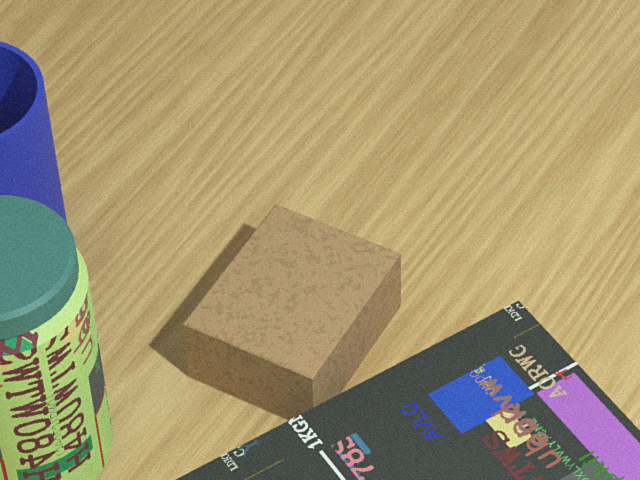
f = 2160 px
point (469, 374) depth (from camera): 37.7 inches
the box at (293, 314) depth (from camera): 38.0 inches
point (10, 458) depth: 35.7 inches
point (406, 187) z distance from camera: 42.1 inches
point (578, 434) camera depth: 36.7 inches
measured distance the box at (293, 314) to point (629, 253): 7.0 inches
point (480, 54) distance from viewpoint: 44.5 inches
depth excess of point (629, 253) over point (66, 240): 6.4 inches
